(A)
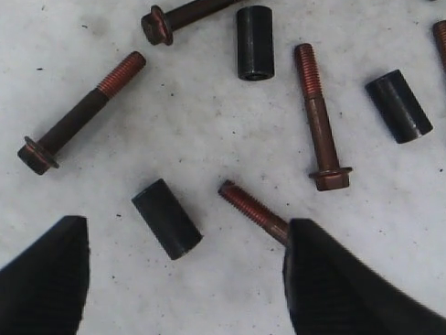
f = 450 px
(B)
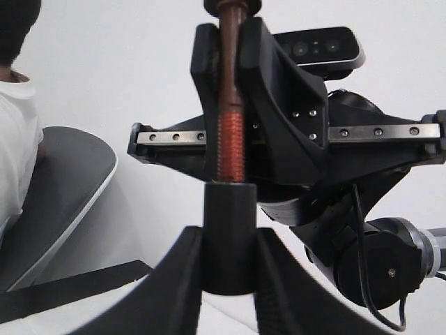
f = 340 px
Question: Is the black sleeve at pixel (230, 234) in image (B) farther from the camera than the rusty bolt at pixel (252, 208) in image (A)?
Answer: Nope.

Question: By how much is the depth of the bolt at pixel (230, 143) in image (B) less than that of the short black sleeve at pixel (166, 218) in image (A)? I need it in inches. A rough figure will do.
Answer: 3 inches.

